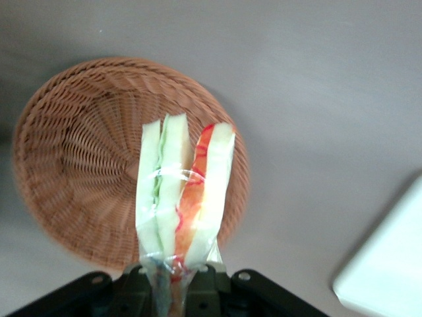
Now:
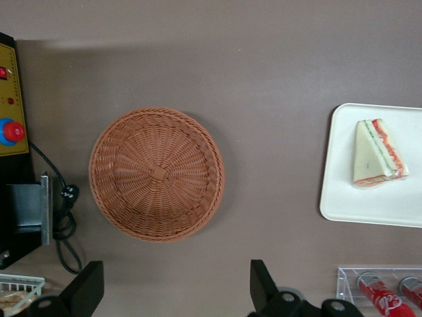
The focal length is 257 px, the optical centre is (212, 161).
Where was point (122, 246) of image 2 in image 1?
[51, 244]
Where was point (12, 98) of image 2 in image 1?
out of view
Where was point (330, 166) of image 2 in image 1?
[376, 240]
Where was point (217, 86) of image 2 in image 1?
[283, 69]
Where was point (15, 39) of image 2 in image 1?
out of view
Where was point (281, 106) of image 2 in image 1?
[359, 140]
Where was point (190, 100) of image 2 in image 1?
[230, 74]
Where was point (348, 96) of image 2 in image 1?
out of view
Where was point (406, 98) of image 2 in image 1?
out of view
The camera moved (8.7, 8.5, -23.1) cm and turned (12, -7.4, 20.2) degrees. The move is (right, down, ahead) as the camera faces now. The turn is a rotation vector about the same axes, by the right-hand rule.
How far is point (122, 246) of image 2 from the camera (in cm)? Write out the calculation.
Same point in image 1: (51, 244)
Lens distortion: small
With the camera's turn undone = (51, 244) rotated by (-12, 7.4, -20.2) degrees = (127, 350)
Disparity in y = 350 - 246 = 104 px
Pixels from centre = 350 - 161 = 189 px
Depth = (focal length * move down - pixels from centre * move ahead) / disparity = (257 * 8.5 - 189 * (-23.1)) / 104 = (2184.5 - (-4365.9)) / 104 = 6550.4 / 104 = 63.0 cm
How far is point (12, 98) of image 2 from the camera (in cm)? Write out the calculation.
Same point in image 1: out of view, so can't triangulate
Estimated depth ≈ 54.3 cm
